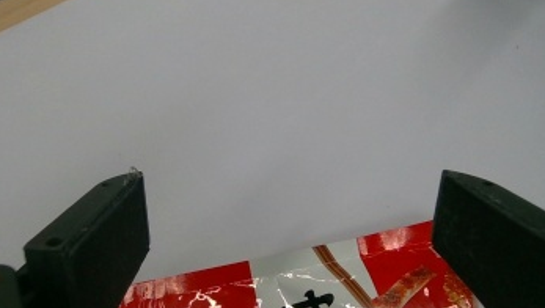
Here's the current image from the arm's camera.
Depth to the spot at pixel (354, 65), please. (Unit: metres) 0.278m.
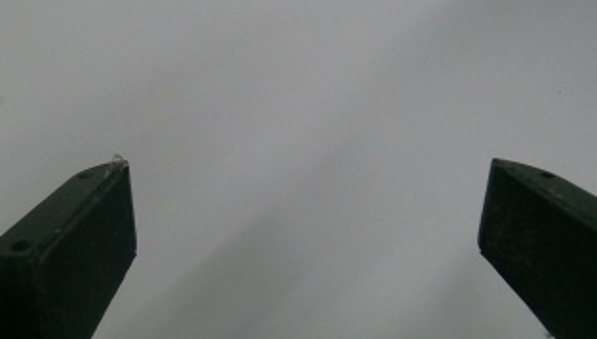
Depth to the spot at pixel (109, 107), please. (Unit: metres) 0.172m.
